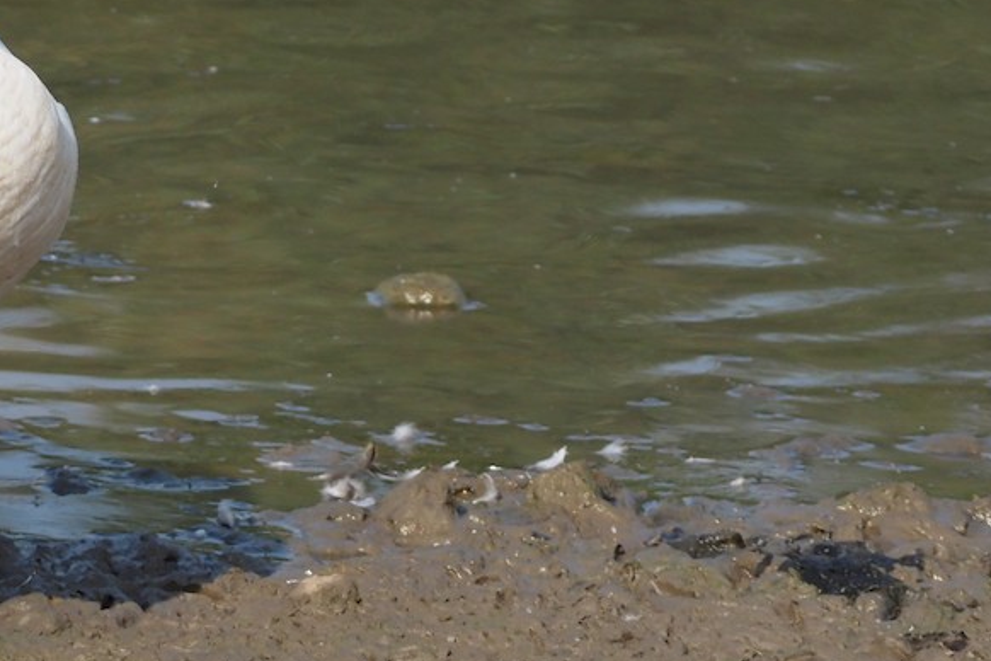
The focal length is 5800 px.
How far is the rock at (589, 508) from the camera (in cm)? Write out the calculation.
Edges: (527, 483), (641, 532)
Actual span ≈ 37.7 cm
Span in the image = √((641 - 527)² + (532 - 483)²) = 124 px
Depth = focal length · actual span / span in the image = 5800 · 37.7 / 124 = 1763.4 cm
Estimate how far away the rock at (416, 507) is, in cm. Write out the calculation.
Edges: (373, 513), (459, 513)
Actual span ≈ 26.0 cm
Span in the image = 459 - 373 = 86 px
Depth = focal length · actual span / span in the image = 5800 · 26.0 / 86 = 1753.5 cm
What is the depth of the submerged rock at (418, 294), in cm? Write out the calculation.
Edges: (370, 297), (466, 296)
Actual span ≈ 36.0 cm
Span in the image = √((466 - 370)² + (297 - 296)²) = 96 px
Depth = focal length · actual span / span in the image = 5800 · 36.0 / 96 = 2175.0 cm
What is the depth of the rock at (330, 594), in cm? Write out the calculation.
Edges: (292, 595), (359, 589)
Actual span ≈ 19.0 cm
Span in the image = √((359 - 292)² + (595 - 589)²) = 67 px
Depth = focal length · actual span / span in the image = 5800 · 19.0 / 67 = 1644.8 cm
